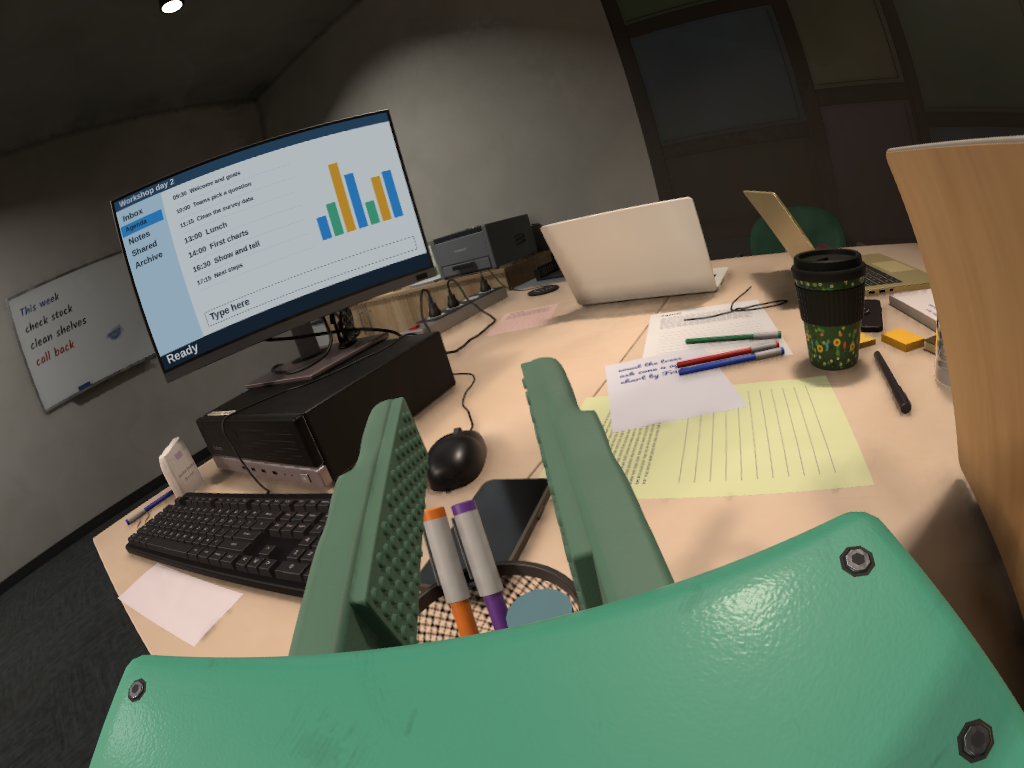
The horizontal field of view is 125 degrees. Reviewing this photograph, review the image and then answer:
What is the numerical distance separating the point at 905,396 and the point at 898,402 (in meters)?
0.010

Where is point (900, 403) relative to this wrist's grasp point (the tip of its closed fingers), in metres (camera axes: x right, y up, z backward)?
(0.381, -0.016, -0.190)

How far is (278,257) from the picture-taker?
2.109 ft

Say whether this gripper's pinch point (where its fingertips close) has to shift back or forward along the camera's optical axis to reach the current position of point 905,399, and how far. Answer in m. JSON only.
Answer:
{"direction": "forward", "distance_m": 0.188}

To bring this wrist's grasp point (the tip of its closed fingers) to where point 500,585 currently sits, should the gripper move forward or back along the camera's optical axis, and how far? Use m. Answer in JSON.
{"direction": "forward", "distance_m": 0.038}

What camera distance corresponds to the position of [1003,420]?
0.464 feet

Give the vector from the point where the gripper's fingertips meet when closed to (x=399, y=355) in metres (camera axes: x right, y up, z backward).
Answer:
(-0.147, 0.043, -0.506)

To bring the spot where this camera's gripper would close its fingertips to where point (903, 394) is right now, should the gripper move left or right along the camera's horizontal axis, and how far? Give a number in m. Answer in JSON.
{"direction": "right", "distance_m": 0.392}

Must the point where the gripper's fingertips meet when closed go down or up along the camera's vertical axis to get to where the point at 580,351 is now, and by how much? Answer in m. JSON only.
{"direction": "up", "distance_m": 0.056}

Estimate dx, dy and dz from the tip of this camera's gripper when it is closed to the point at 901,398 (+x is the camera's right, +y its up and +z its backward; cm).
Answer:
(38.5, -1.2, -19.3)

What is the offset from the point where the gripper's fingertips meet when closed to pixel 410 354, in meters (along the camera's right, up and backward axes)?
(-0.136, 0.045, -0.526)

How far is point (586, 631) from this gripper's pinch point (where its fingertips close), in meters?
0.108

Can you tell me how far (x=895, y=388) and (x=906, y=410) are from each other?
3.6 centimetres

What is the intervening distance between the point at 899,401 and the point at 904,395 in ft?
0.034

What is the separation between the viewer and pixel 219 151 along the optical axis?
10.733 ft

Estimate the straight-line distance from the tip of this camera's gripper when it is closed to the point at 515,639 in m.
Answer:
0.105

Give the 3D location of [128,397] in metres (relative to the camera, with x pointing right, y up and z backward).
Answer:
(-2.962, -0.104, -2.762)

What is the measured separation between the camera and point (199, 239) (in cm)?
57.6

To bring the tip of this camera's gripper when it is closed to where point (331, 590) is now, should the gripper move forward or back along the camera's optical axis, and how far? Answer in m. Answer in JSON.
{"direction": "back", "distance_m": 0.075}

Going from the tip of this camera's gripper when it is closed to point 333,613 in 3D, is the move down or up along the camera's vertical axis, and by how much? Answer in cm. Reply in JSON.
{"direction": "down", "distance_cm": 3.5}
